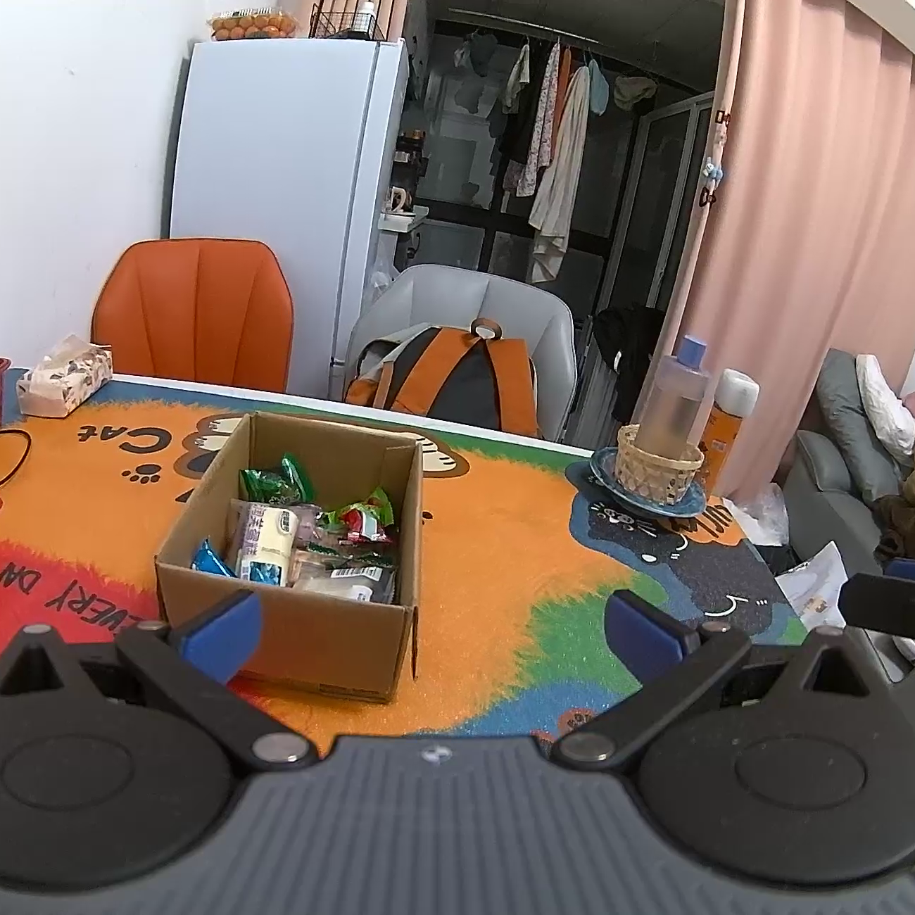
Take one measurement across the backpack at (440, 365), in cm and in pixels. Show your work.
Real size: about 35.0 cm
Edges: (362, 351), (535, 382)
Apparent size = sqrt((535 - 362)^2 + (382 - 351)^2) = 176 px
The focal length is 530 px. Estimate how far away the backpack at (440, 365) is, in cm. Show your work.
Depth = focal length * real size / apparent size = 530 * 35.0 / 176 = 105.4 cm
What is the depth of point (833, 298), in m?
1.59
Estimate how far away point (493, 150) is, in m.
2.99
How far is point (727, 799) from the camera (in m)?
0.04
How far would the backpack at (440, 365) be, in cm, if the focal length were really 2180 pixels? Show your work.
Depth = focal length * real size / apparent size = 2180 * 35.0 / 176 = 433.5 cm
